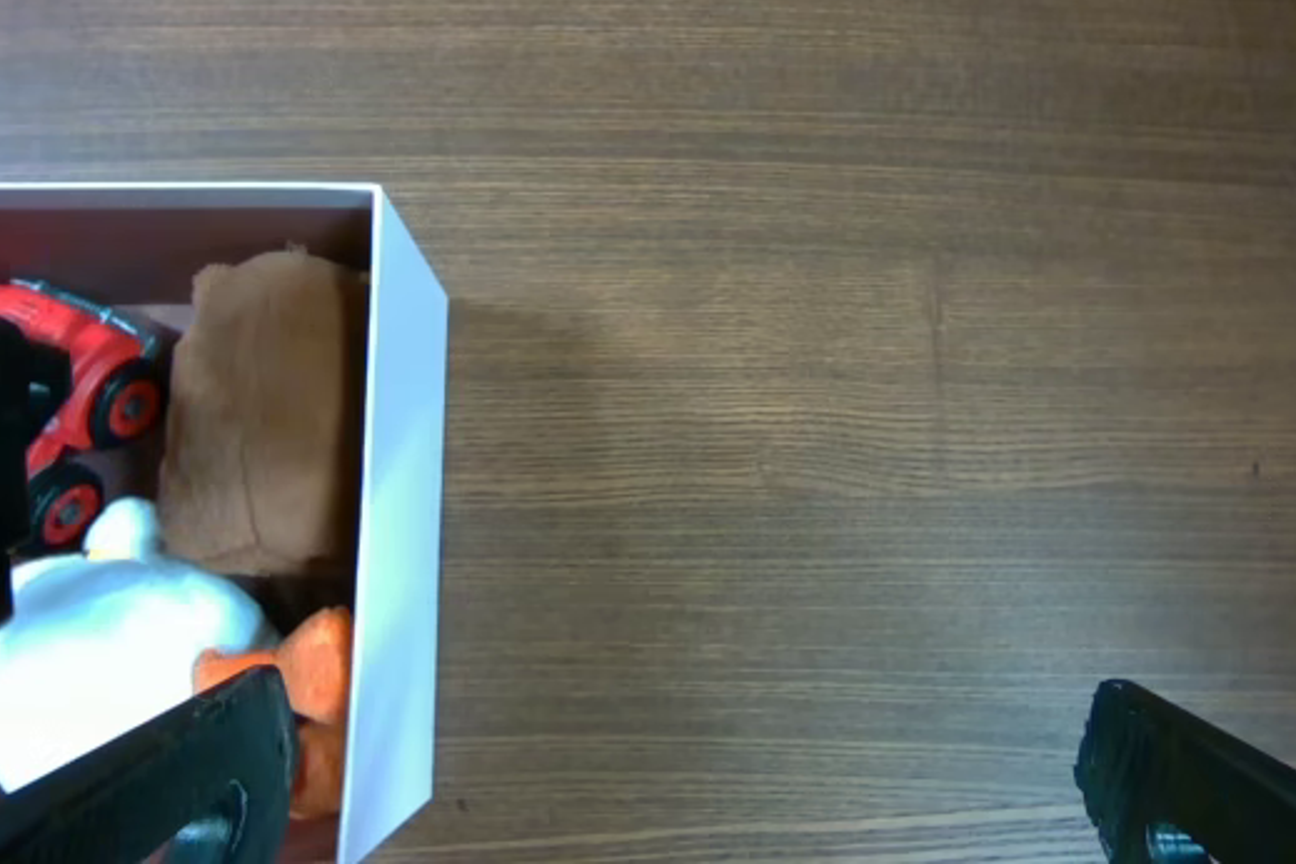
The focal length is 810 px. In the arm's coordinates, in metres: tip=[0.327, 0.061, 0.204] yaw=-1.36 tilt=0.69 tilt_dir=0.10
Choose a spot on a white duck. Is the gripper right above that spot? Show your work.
White duck: at (78, 667)
Spot straight below the gripper: (648, 652)
Error right in the image ≈ -0.164 m
Error up in the image ≈ -0.005 m
Image right, in the arm's axes = (cos(yaw), sin(yaw)) = (cos(-1.36), sin(-1.36)) = (0.209, -0.978)
Image up, in the arm's axes = (-sin(yaw), cos(yaw)) = (0.978, 0.209)
Move = error right · image right + error up · image up = -0.164 · (0.209, -0.978) + (-0.005) · (0.978, 0.209) = (-0.039, 0.159) m
Target = tip + move = (0.327, 0.061) + (-0.039, 0.159) = (0.288, 0.220) m
Distance to move = √((-0.039)² + 0.159²) = 0.164 m
Lined up (within 0.02 m)? 0.164 ≥ 0.02, so no
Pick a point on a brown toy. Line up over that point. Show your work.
Brown toy: at (268, 360)
Spot straight below the gripper: (648, 652)
Error right in the image ≈ -0.116 m
Error up in the image ≈ 0.083 m
Image right, in the arm's axes = (cos(yaw), sin(yaw)) = (cos(-1.36), sin(-1.36)) = (0.209, -0.978)
Image up, in the arm's axes = (-sin(yaw), cos(yaw)) = (0.978, 0.209)
Move = error right · image right + error up · image up = -0.116 · (0.209, -0.978) + 0.083 · (0.978, 0.209) = (0.057, 0.131) m
Target = tip + move = (0.327, 0.061) + (0.057, 0.131) = (0.384, 0.192) m
Distance to move = √(0.057² + 0.131²) = 0.143 m
Lined up before the move (within 0.02 m)? 0.143 ≥ 0.02, so no
